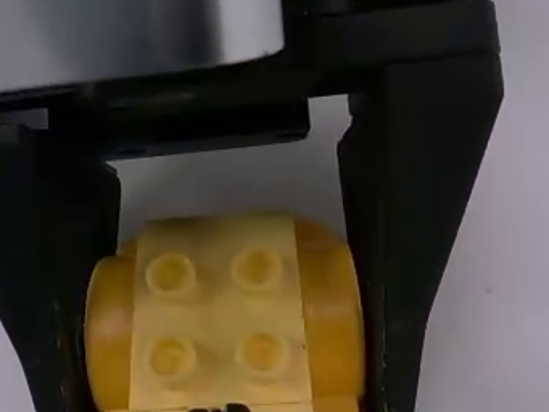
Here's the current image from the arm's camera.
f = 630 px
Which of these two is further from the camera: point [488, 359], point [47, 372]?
Between point [488, 359] and point [47, 372], the greater distance from the camera belongs to point [488, 359].
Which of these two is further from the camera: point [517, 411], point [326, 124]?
Between point [517, 411] and point [326, 124], the greater distance from the camera belongs to point [326, 124].
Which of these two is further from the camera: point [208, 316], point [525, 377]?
Between point [208, 316] and point [525, 377], the greater distance from the camera belongs to point [525, 377].
